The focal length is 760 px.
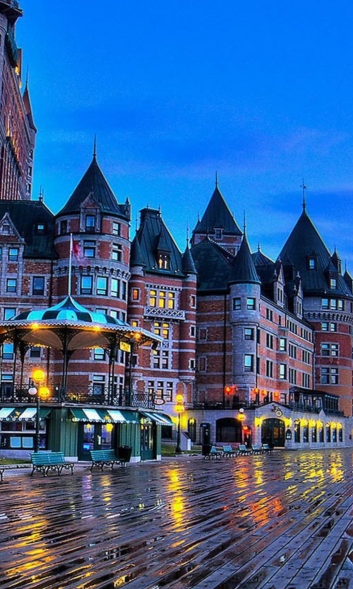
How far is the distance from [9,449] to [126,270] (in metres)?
26.6

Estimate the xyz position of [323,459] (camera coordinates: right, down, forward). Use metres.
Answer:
(10.31, 11.59, 53.83)

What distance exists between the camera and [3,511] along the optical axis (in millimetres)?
17341

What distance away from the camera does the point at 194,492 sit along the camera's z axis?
2347 centimetres

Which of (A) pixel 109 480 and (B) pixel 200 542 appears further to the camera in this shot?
(A) pixel 109 480

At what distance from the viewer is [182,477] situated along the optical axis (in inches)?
1210

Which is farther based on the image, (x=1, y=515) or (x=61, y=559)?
(x=1, y=515)

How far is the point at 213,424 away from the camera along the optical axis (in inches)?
3039

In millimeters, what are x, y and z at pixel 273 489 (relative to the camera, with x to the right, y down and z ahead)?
(3168, 6375, 25001)

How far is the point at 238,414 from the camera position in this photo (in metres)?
74.1

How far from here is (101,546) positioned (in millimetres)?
12503

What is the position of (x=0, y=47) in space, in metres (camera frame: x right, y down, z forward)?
(-17.90, -25.12, 77.49)

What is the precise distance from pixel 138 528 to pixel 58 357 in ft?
164

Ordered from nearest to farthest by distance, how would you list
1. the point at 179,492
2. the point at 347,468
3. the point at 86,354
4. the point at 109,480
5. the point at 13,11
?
the point at 179,492, the point at 109,480, the point at 347,468, the point at 86,354, the point at 13,11

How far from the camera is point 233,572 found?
1054 centimetres

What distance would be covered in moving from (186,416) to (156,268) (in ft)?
50.1

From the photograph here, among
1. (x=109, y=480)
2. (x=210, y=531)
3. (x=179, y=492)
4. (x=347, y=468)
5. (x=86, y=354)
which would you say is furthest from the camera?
(x=86, y=354)

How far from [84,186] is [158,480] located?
41.6 metres

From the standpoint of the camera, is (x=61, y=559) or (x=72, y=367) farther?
(x=72, y=367)

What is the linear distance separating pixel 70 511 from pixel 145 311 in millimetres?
56005

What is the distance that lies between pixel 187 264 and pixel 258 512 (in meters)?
60.2

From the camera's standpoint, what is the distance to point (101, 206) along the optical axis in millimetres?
64870

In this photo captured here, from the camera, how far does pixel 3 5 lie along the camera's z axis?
251ft
